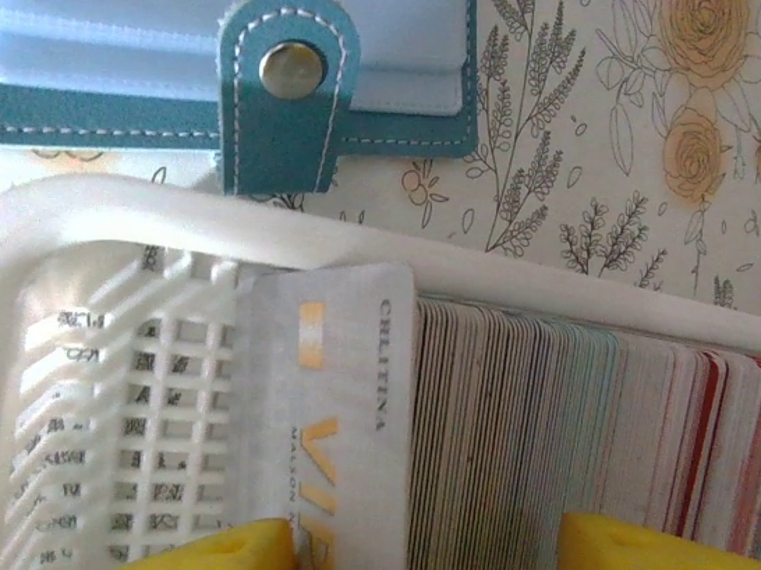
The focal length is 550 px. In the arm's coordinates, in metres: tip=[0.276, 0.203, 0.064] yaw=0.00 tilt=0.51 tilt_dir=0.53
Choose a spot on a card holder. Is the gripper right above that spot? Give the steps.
Card holder: at (96, 75)
Going straight down, the gripper lands at: (427, 541)
Gap right in the image ≈ -0.044 m
Gap up in the image ≈ 0.082 m
Image right, in the arm's axes = (cos(yaw), sin(yaw)) = (cos(0.00), sin(0.00)) = (1.000, 0.000)
Image up, in the arm's axes = (-sin(yaw), cos(yaw)) = (0.000, 1.000)
Move = gap right · image right + gap up · image up = -0.044 · (1.000, 0.000) + 0.082 · (0.000, 1.000) = (-0.044, 0.082) m
New position = tip + move = (0.276, 0.203) + (-0.044, 0.082) = (0.232, 0.285) m
Length of the move = √((-0.044)² + 0.082²) = 0.093 m
Lined up (within 0.02 m)? 0.093 ≥ 0.02, so no
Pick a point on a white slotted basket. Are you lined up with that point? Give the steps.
White slotted basket: at (102, 370)
Going straight down, the gripper lands at: (427, 541)
Gap right in the image ≈ -0.050 m
Gap up in the image ≈ 0.025 m
Image right, in the arm's axes = (cos(yaw), sin(yaw)) = (cos(0.00), sin(0.00)) = (1.000, 0.000)
Image up, in the arm's axes = (-sin(yaw), cos(yaw)) = (0.000, 1.000)
Move = gap right · image right + gap up · image up = -0.050 · (1.000, 0.000) + 0.025 · (0.000, 1.000) = (-0.050, 0.025) m
New position = tip + move = (0.276, 0.203) + (-0.050, 0.025) = (0.226, 0.228) m
Length of the move = √((-0.050)² + 0.025²) = 0.056 m
Lined up (within 0.02 m)? 0.056 ≥ 0.02, so no
